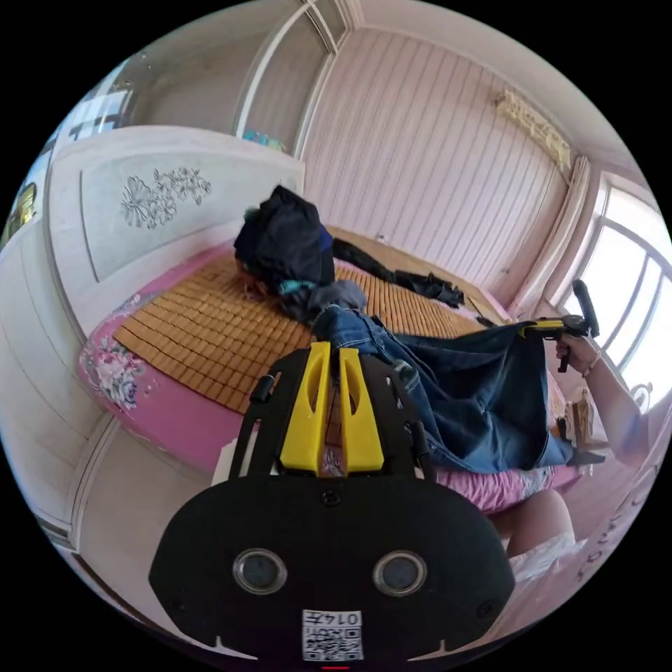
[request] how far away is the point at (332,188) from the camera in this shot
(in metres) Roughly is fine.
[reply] Depth: 1.37 metres.
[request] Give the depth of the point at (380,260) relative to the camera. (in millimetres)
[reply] Close to 1116 millimetres.
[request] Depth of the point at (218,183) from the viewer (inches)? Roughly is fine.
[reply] About 21 inches.
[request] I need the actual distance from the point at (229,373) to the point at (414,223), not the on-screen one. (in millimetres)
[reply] I'd say 1786 millimetres.
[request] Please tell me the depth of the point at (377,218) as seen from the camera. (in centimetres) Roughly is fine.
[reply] I'd estimate 149 centimetres.
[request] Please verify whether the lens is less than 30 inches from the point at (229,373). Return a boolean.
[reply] true
